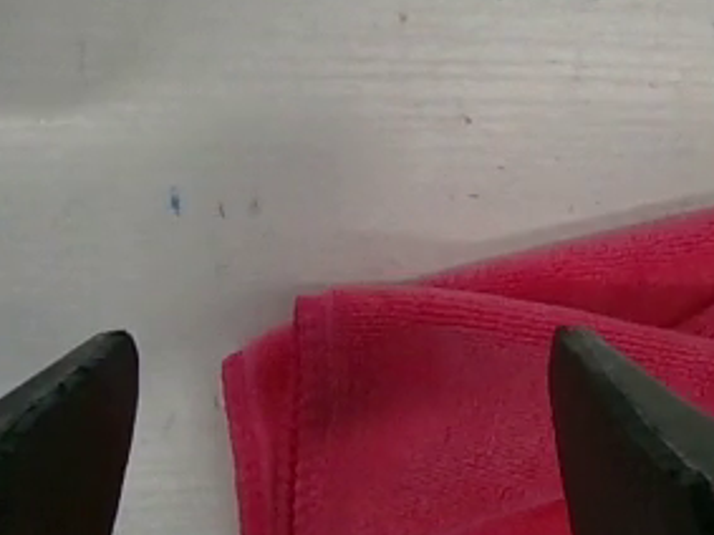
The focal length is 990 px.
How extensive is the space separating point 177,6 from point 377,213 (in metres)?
0.065

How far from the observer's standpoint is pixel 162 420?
23.2 centimetres

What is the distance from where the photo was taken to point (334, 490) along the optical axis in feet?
0.757

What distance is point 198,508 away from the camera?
0.772ft

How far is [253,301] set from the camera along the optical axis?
230mm

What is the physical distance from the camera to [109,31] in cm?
22.1

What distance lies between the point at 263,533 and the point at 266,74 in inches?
4.10

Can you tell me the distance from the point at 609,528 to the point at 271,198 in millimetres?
129

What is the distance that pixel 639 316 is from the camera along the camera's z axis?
22.7cm

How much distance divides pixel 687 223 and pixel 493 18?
0.218 ft

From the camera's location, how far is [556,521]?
9.20 inches

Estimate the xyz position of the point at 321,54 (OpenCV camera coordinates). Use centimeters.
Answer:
(-0.8, -4.9, 22.4)

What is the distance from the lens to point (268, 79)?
0.734ft

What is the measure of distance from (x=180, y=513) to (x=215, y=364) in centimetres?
3.6

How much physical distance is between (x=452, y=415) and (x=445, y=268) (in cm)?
3.4

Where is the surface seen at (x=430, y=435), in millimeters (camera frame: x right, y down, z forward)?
(17, 38, 230)

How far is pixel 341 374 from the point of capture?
0.220 metres

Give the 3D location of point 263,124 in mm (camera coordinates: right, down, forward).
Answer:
(-21, -33, 225)
